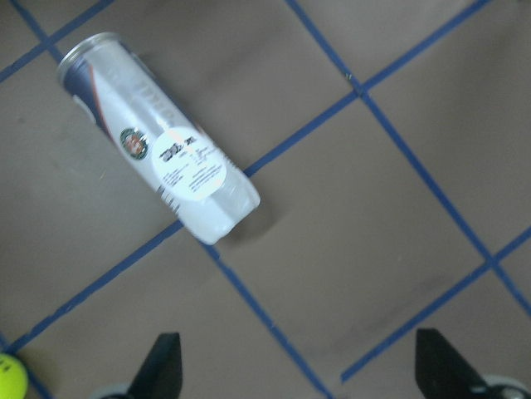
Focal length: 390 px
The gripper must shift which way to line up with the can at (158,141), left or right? left
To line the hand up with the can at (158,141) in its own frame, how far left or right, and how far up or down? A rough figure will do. 0.11 m left / 0.09 m up
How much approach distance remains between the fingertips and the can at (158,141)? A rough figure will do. 0.19 m
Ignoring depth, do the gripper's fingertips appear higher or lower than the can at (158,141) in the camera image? lower
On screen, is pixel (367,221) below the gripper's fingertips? no
